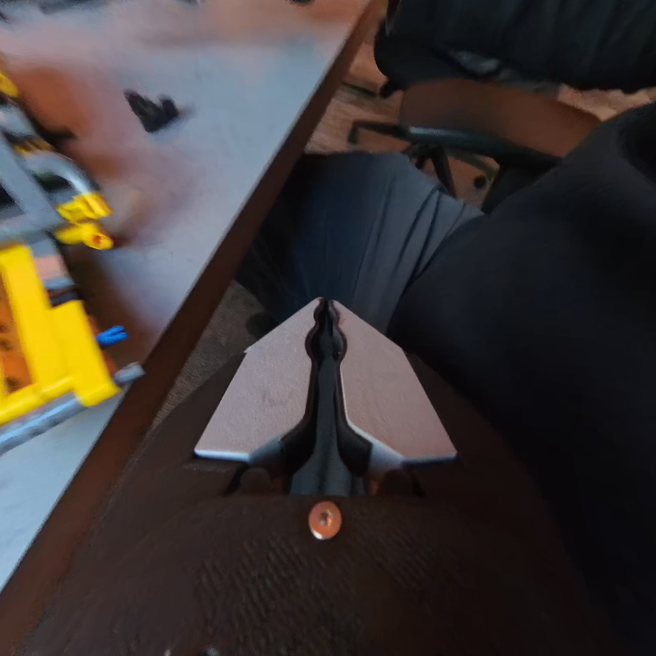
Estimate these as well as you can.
The z-distance from the camera to point (x=214, y=19) is 21.1 cm.
The z-distance from the camera to point (x=141, y=407) is 11.2 cm.
The z-distance from the camera to point (x=627, y=9) is 17.3 cm.
The z-distance from the camera to point (x=619, y=523) is 8.6 cm.
The z-distance from the camera to point (x=508, y=107) is 27.6 cm.
